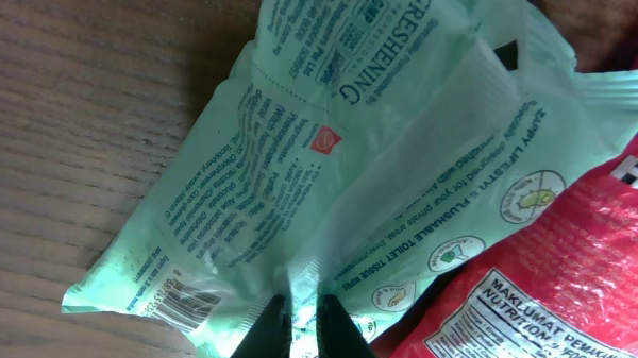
Query: what sideways move puts the gripper in line with the green packet, in mm?
Result: 18mm right to line up with the green packet.
Query: Per the end effector's camera, does it need to go up or down to point at the green packet?
Result: Direction: up.
